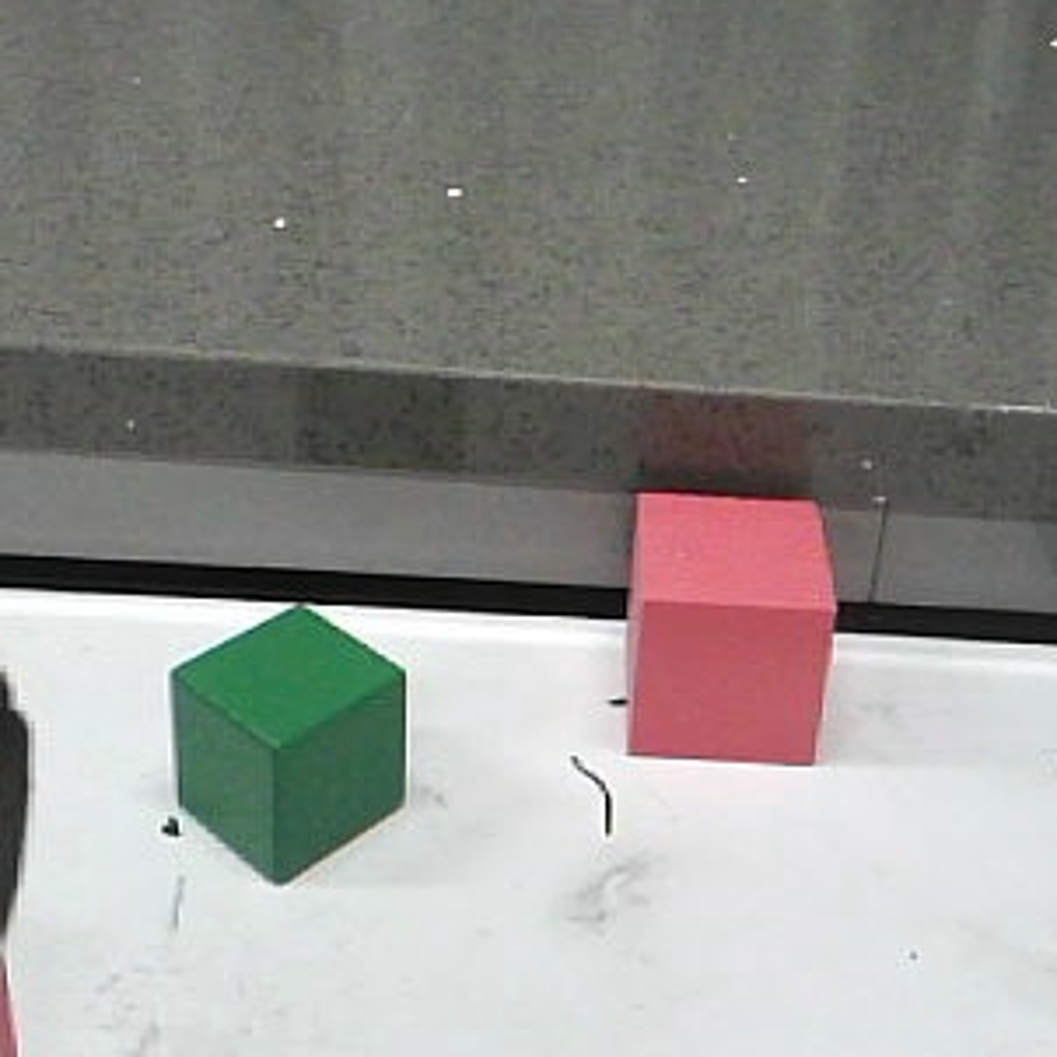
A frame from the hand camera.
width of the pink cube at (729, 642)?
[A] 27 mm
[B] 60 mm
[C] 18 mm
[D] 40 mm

[B]

